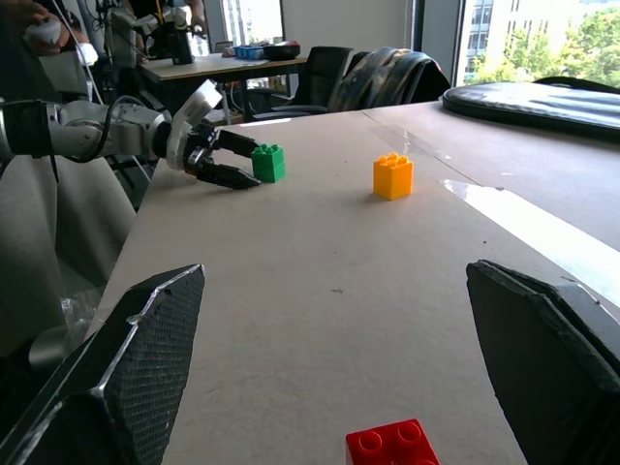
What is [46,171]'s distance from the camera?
2.478 feet

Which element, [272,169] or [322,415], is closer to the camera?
[322,415]

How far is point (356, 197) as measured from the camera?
41.7 centimetres

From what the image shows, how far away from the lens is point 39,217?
73.5 centimetres

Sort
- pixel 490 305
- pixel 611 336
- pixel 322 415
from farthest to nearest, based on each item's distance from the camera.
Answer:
pixel 322 415 → pixel 490 305 → pixel 611 336

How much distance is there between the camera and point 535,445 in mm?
72

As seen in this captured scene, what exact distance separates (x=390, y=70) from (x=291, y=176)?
627 mm

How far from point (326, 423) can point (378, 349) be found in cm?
5.7

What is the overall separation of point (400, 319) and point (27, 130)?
44.7 centimetres

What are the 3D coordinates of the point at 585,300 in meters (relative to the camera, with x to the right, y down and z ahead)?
(0.052, 0.013, 0.070)

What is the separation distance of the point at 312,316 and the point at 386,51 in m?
0.913

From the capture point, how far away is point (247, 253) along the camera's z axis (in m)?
0.340

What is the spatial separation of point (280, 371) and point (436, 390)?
0.285ft

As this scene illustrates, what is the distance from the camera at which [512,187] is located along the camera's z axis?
1.298 feet

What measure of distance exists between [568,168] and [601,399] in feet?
1.511

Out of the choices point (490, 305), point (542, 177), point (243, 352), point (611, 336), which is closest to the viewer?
point (611, 336)

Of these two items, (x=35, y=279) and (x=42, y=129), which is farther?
(x=35, y=279)

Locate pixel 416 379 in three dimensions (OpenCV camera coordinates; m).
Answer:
(0.062, 0.081, 0.210)

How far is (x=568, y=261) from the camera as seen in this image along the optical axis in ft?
0.930

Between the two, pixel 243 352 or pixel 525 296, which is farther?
pixel 243 352

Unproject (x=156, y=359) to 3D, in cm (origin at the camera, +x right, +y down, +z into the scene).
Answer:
(-2.8, 2.4, 7.2)

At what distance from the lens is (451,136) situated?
57.1 centimetres

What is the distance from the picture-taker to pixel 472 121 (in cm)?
63.7
